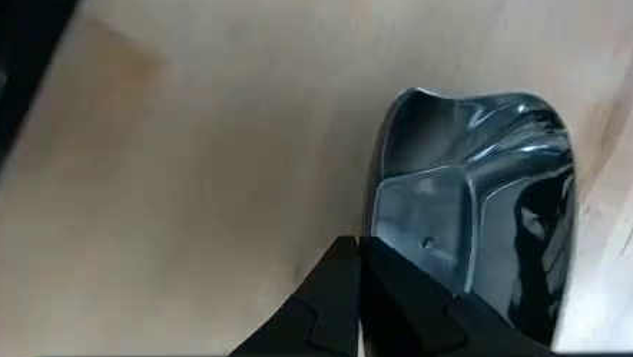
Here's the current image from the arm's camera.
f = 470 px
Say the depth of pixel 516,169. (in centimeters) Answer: 13.5 centimeters
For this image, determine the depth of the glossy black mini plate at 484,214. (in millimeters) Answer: 132 millimeters
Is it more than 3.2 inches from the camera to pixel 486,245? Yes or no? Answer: Yes
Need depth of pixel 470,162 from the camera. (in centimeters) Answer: 13.0 centimeters
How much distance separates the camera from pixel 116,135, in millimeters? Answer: 100 millimeters
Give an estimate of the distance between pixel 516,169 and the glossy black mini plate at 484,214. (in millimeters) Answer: 16 millimeters
